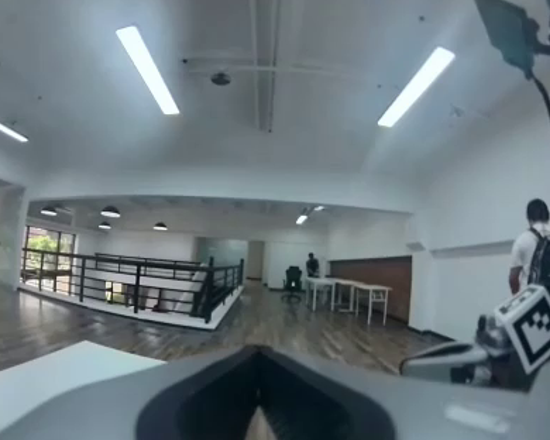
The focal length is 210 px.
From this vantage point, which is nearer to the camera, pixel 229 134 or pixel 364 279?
pixel 229 134

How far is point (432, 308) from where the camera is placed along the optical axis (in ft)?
9.329

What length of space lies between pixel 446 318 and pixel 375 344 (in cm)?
126.0

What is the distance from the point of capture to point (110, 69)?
7.023ft

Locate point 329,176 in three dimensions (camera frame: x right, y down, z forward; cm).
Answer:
(86.0, -68.8, 338.0)

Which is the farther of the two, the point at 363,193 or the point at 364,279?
the point at 364,279

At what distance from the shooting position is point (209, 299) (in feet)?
9.791

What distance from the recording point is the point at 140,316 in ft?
8.866

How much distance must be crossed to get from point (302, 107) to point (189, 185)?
6.626ft

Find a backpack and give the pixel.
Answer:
[543, 271]

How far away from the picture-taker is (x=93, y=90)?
235.7cm

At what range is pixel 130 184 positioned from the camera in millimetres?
3135

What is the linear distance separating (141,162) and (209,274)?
7.357 feet

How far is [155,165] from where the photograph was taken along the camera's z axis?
323.6cm

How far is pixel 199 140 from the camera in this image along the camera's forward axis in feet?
10.952

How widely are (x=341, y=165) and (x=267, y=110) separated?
57.26 inches

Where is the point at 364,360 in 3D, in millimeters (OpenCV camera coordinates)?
(1038, 1522, 1999)

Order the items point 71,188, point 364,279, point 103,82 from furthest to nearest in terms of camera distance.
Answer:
point 364,279 → point 71,188 → point 103,82
